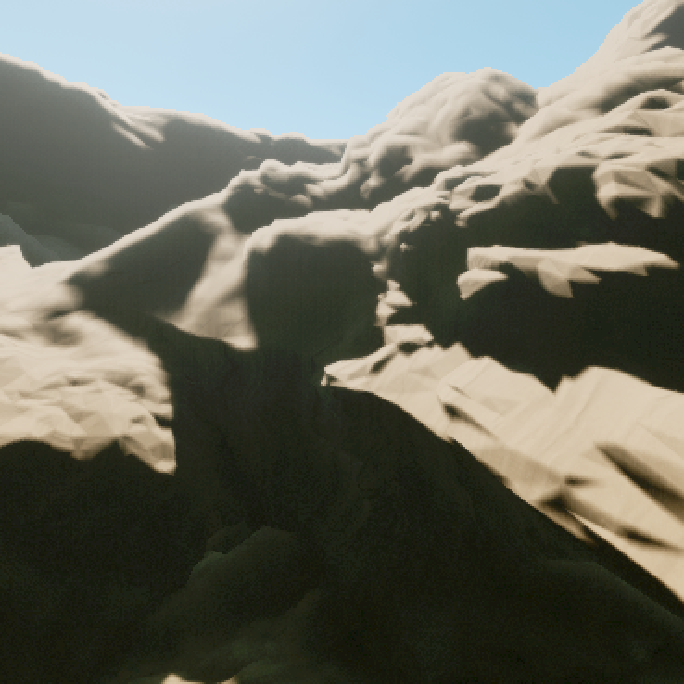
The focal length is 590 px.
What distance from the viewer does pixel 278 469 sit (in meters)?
22.3

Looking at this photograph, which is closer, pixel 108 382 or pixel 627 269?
pixel 627 269

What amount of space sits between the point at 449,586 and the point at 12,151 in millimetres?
42121

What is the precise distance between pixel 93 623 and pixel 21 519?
347 centimetres

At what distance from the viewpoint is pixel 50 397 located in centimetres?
1972

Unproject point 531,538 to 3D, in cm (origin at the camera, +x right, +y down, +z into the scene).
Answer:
(388, 392, 1304)

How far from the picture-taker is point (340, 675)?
54.3 feet

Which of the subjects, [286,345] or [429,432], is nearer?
[429,432]

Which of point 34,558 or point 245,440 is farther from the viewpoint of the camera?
point 245,440

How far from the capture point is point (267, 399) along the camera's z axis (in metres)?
21.0

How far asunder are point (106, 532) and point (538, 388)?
12.8 metres

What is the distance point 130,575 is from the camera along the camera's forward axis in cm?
1827

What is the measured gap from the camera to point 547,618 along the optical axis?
1506 cm

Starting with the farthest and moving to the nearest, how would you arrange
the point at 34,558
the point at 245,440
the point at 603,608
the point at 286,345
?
the point at 245,440 → the point at 286,345 → the point at 34,558 → the point at 603,608

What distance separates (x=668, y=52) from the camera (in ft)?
70.0

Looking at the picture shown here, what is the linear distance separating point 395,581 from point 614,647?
17.9 feet

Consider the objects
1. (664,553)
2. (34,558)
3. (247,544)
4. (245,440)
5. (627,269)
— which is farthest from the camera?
(245,440)

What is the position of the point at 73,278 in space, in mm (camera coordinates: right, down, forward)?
(-11824, -2896, 25615)

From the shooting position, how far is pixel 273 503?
2237 centimetres

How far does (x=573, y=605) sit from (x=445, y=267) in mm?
9415

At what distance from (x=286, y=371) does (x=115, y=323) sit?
26.1 feet

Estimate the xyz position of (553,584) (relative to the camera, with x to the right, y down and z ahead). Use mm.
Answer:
(4954, 5567, 15074)

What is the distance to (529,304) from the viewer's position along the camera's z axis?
14.9 m
